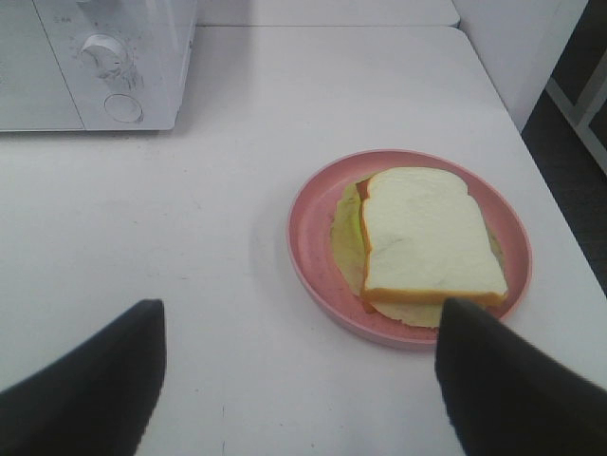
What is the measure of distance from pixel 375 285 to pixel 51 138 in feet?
1.280

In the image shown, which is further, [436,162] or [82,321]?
[436,162]

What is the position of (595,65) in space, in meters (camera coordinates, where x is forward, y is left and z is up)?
(1.855, -1.130, 0.560)

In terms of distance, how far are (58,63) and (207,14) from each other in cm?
31.0

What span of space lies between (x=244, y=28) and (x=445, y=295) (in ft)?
1.629

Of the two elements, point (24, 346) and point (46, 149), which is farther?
point (46, 149)

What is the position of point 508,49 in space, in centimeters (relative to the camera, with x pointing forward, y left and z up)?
(57.9, -24.9, 19.3)

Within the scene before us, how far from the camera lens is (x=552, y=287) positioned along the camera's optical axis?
1.371ft

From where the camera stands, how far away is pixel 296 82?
1.972 feet

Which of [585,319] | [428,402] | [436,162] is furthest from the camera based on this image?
[436,162]

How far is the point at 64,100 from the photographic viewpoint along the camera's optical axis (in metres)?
0.474

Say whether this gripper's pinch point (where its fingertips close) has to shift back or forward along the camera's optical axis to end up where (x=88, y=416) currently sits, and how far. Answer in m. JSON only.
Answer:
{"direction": "back", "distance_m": 0.042}

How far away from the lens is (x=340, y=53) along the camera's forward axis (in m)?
0.647

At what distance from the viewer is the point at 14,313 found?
38.7 centimetres

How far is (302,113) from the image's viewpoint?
561 mm

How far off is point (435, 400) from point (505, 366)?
290 millimetres

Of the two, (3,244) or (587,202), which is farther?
(587,202)

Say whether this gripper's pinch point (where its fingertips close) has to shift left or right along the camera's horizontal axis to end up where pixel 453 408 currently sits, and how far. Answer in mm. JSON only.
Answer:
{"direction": "right", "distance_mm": 35}

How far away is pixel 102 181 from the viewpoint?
482 mm

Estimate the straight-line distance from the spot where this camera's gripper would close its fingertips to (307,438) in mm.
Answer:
246

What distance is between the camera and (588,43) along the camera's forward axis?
1.913 metres

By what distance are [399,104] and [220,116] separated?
8.52 inches

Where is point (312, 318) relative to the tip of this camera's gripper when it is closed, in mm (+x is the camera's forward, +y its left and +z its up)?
(269, -7, -58)

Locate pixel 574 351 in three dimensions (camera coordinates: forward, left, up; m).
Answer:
(0.379, -0.214, -0.113)

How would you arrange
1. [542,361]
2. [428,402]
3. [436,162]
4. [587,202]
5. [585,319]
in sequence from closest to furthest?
[542,361]
[428,402]
[585,319]
[436,162]
[587,202]

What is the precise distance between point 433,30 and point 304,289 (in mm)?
474

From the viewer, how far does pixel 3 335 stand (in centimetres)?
37.4
